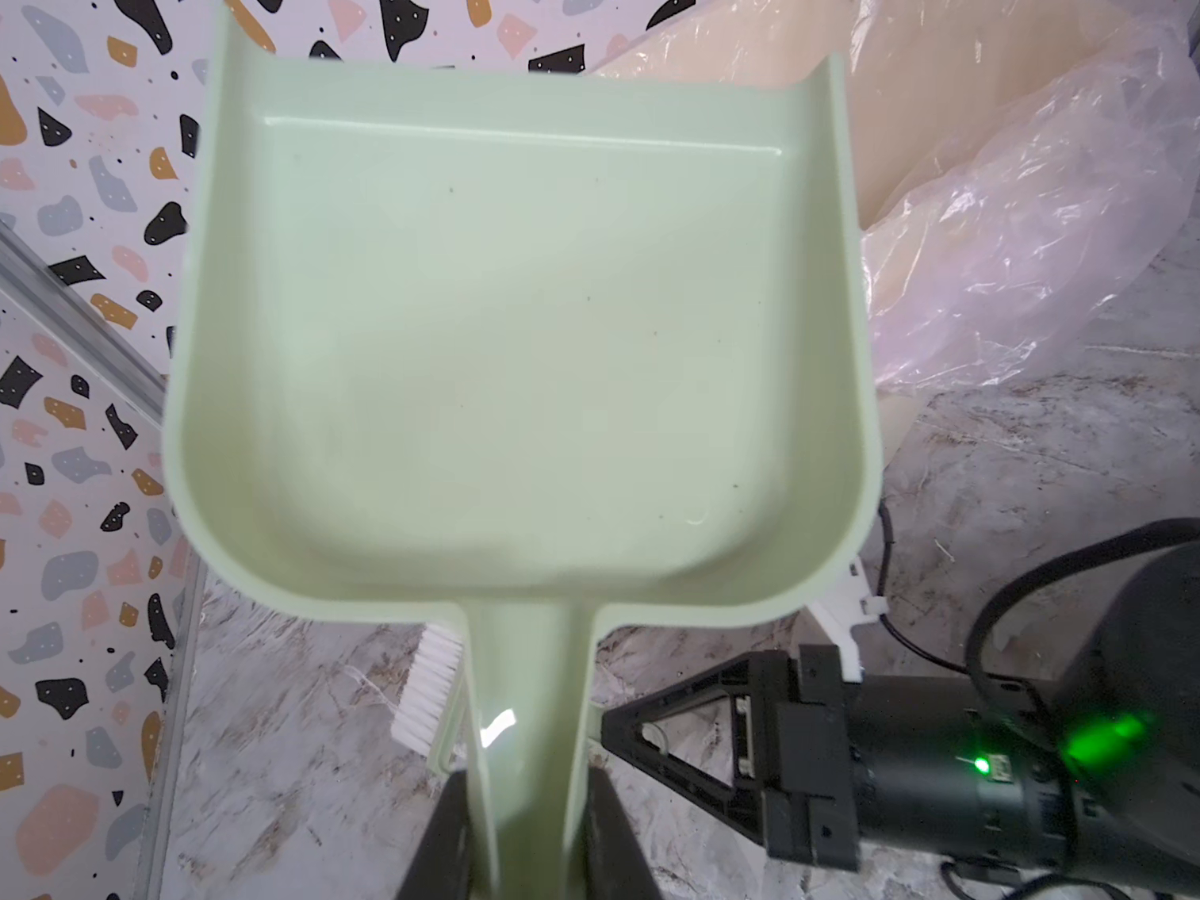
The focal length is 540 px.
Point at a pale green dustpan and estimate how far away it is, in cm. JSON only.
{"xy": [523, 407], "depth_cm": 11.4}
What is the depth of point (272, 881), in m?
0.38
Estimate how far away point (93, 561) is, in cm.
50.8
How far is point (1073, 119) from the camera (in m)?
0.19
